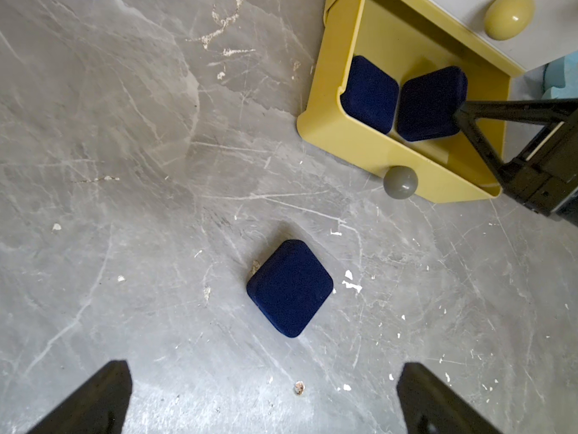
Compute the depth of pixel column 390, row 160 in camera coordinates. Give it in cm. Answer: approximately 26.6 cm
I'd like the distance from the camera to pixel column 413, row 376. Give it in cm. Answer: approximately 9.3 cm
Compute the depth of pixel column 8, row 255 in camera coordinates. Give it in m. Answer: approximately 0.156 m
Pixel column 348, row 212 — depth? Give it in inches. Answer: approximately 11.2 in
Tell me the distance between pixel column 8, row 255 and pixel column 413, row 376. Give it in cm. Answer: approximately 22.0 cm
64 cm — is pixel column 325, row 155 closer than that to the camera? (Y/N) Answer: Y
